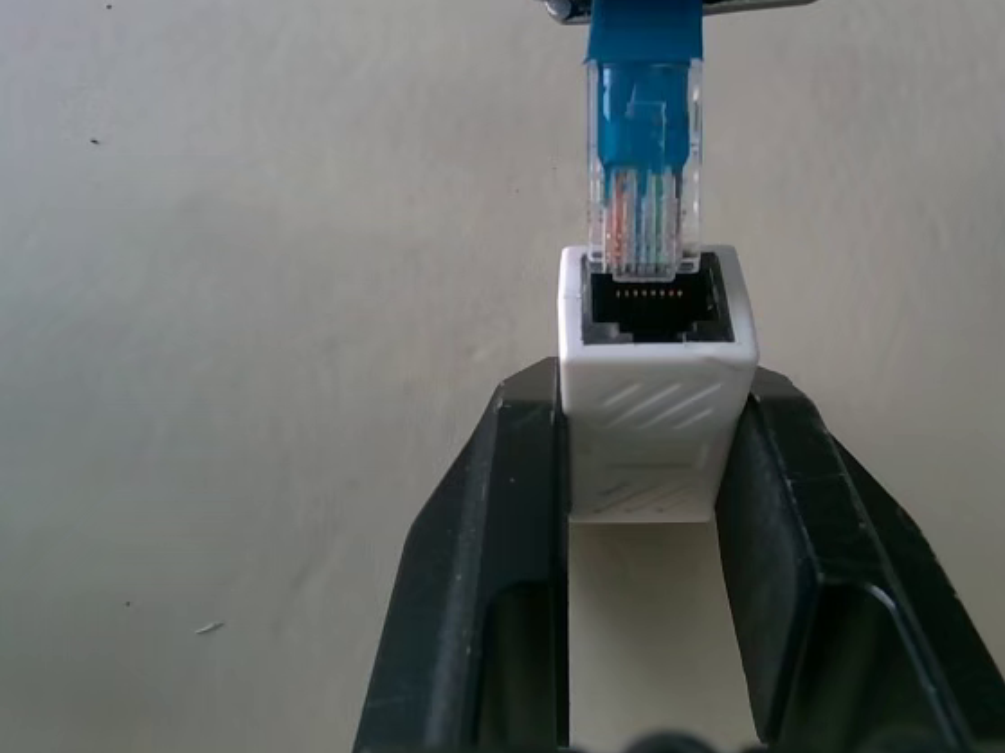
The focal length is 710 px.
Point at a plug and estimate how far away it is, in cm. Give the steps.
Position in the image: (643, 181)
Opposite edges: (588, 131), (699, 131)
Size in pixels = 699 - 588 = 111 px
Actual size ≈ 1.1 cm
Distance from the camera = focal length · actual size / size in pixels = 710 · 1.1 / 111 = 7.0 cm
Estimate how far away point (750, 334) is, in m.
0.076
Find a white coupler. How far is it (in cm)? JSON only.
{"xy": [651, 395], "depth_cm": 7.8}
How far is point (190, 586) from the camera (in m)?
0.093
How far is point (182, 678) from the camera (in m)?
0.089
